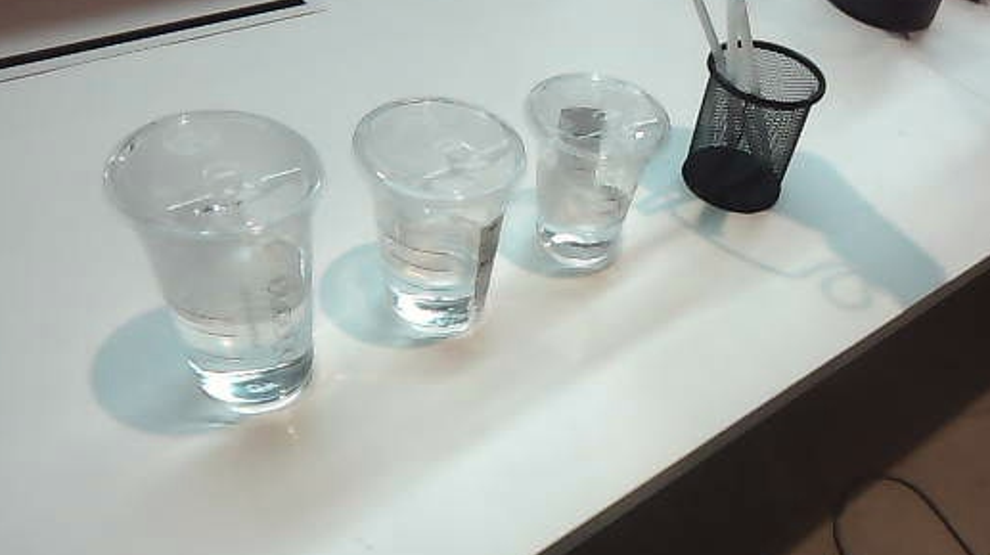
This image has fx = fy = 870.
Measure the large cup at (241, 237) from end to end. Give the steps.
Physical span ≈ 15.9 cm
Endpoints: (182, 113), (309, 377)
Apparent span = √((309 - 182)² + (377 - 113)²) = 293 px
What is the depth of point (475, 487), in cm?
50.0
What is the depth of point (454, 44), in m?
0.795
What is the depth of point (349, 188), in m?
0.647
